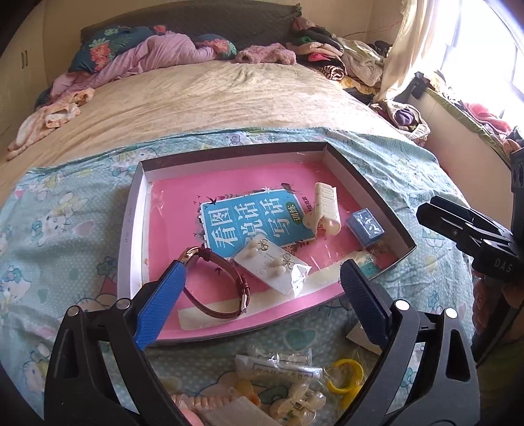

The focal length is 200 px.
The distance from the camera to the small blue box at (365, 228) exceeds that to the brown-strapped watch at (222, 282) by 3.1 cm.
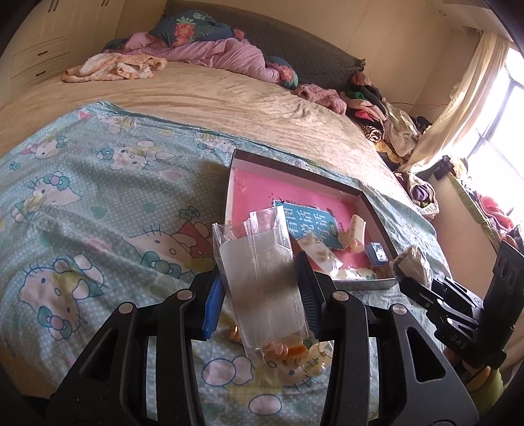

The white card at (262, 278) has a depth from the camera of 10.3 cm.
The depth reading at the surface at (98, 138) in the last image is 26.7 cm.
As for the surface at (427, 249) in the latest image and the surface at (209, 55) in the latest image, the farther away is the surface at (209, 55) in the latest image.
